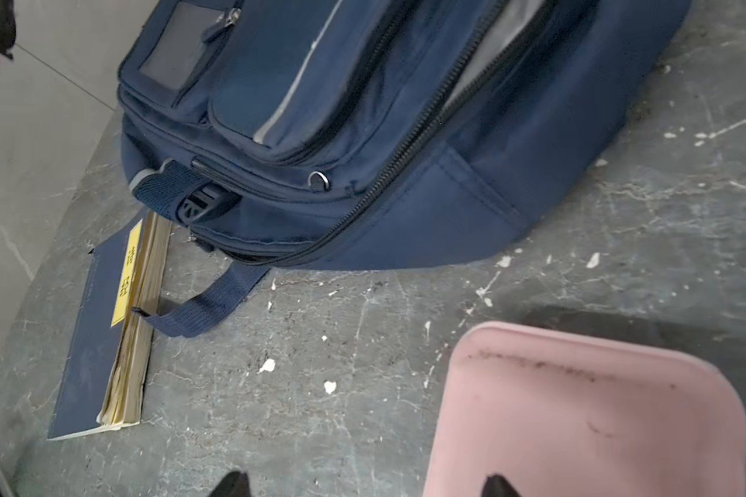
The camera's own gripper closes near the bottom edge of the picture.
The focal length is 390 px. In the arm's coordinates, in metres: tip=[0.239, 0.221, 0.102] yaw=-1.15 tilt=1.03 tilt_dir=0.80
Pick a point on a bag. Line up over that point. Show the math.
Bag: at (375, 68)
Going straight down, the gripper lands at: (453, 482)
Error right in the picture ≈ -0.003 m
Error up in the picture ≈ 0.158 m
Picture right, in the arm's axes = (cos(yaw), sin(yaw)) = (cos(-1.15), sin(-1.15)) = (0.408, -0.913)
Picture up, in the arm's axes = (-sin(yaw), cos(yaw)) = (0.913, 0.408)
Move = error right · picture right + error up · picture up = -0.003 · (0.408, -0.913) + 0.158 · (0.913, 0.408) = (0.143, 0.067) m
Target = tip + move = (0.239, 0.221) + (0.143, 0.067) = (0.382, 0.288) m
Length of the move = √(0.143² + 0.067²) = 0.158 m
Lined up before moving (within 0.02 m)? 0.158 ≥ 0.02, so no
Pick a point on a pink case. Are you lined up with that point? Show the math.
Pink case: at (593, 463)
Going straight down, the gripper lands at: (453, 482)
Error right in the picture ≈ 0.046 m
Error up in the picture ≈ 0.006 m
Picture right, in the arm's axes = (cos(yaw), sin(yaw)) = (cos(-1.15), sin(-1.15)) = (0.408, -0.913)
Picture up, in the arm's axes = (-sin(yaw), cos(yaw)) = (0.913, 0.408)
Move = error right · picture right + error up · picture up = 0.046 · (0.408, -0.913) + 0.006 · (0.913, 0.408) = (0.024, -0.040) m
Target = tip + move = (0.239, 0.221) + (0.024, -0.040) = (0.263, 0.181) m
Length of the move = √(0.024² + (-0.040)²) = 0.047 m
Lined up (within 0.02 m)? 0.047 ≥ 0.02, so no
